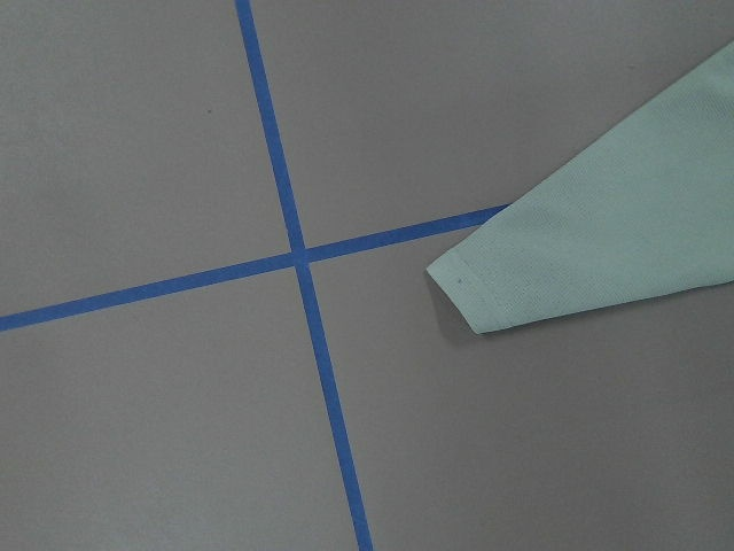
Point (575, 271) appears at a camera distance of 36.8 cm.
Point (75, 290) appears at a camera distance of 36.8 cm.
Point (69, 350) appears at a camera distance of 36.8 cm.
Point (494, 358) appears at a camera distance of 37.3 cm.
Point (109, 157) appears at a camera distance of 36.7 cm.
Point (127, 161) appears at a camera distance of 36.7 cm.
